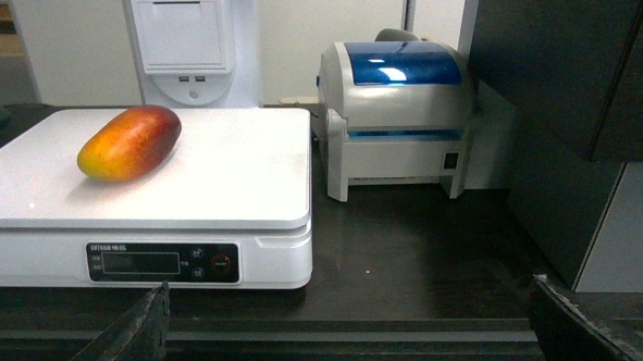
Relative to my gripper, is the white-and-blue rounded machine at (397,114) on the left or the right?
Right.
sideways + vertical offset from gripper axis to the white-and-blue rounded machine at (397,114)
Right: 9.3 cm, down: 9.8 cm.
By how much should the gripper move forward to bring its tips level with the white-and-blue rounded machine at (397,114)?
~40.9 cm.
